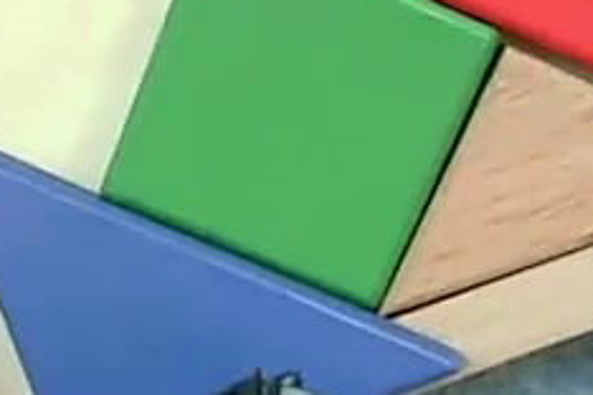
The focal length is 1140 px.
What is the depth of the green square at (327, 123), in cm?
12.9
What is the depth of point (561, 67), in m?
0.131
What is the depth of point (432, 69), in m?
0.129
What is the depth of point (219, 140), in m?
0.132
